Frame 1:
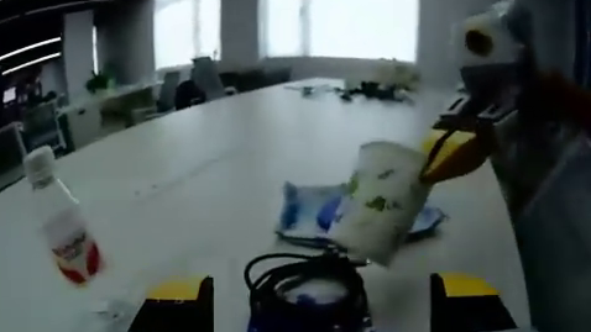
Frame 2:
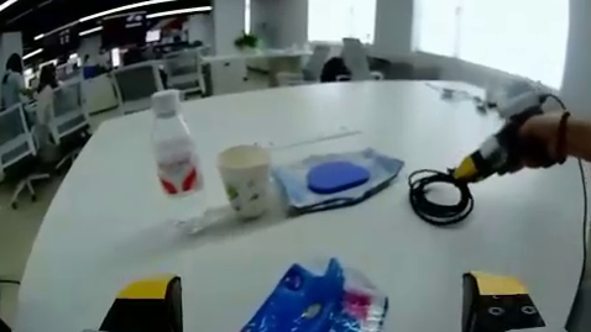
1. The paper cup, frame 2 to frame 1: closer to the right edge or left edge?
right edge
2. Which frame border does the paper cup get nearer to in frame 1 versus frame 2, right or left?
right
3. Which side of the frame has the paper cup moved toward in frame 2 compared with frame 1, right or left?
left
